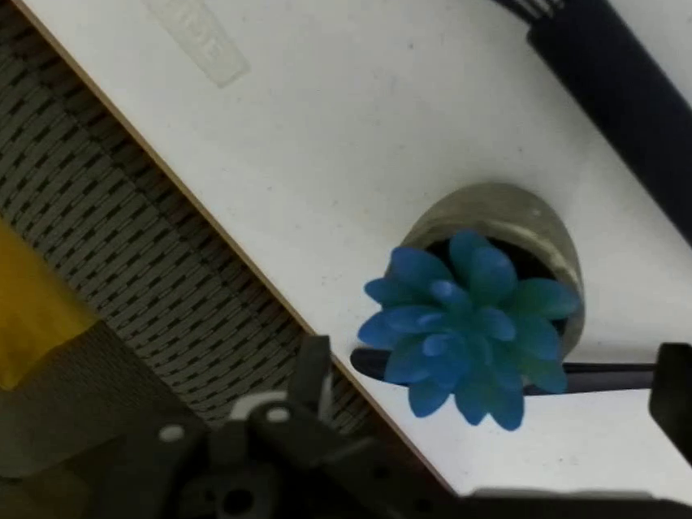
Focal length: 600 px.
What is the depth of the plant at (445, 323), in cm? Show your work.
Physical size ~ 5.4 cm
Edges: (375, 313), (561, 341)
Size in the image = sqrt((561 - 375)**2 + (341 - 313)**2) = 188 px
Depth = focal length * physical size / size in the image = 600 * 5.4 / 188 = 17.2 cm
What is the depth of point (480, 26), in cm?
18.9
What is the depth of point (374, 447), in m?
0.097
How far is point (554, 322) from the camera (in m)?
0.177
